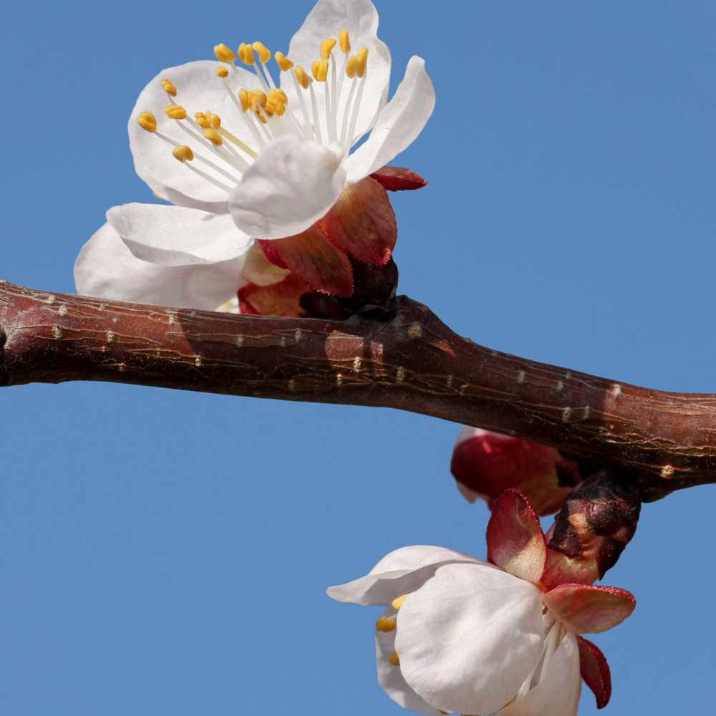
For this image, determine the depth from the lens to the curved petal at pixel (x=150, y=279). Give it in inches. The depth is 3.2 in.
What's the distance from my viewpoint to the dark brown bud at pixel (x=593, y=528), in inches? Looks like 3.0 in.
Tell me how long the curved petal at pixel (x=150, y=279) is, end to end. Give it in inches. 0.4 in end to end.
